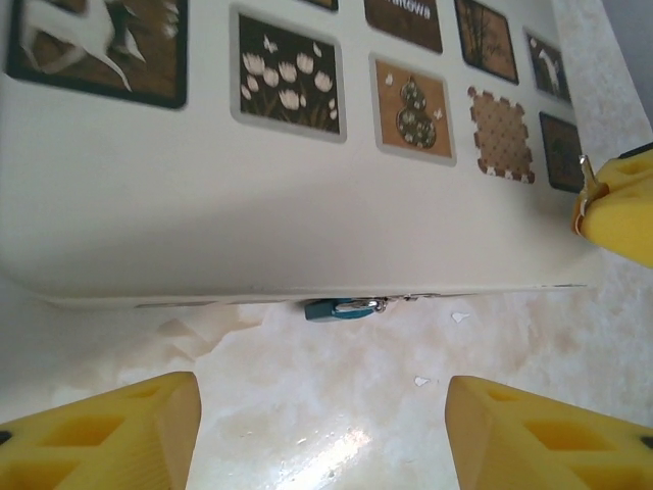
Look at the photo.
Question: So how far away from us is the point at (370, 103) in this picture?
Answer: I'd estimate 138 millimetres.

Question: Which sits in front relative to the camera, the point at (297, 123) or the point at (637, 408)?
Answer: Looks like the point at (297, 123).

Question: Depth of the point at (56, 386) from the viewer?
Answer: I'd estimate 147 millimetres.

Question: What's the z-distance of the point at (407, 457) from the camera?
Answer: I'd say 218 millimetres.

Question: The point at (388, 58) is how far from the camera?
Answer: 147 millimetres, roughly.

